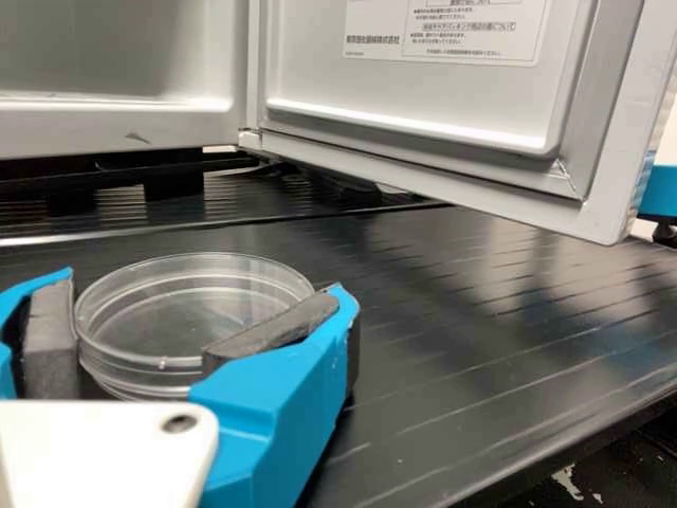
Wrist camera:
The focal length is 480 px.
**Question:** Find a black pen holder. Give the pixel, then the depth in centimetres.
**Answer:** I can't see the black pen holder here.

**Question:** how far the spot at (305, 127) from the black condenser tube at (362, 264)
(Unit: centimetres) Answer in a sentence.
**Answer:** The camera can't see the black condenser tube from here.

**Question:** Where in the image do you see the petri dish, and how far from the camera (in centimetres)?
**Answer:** (185, 311), 21.1 cm

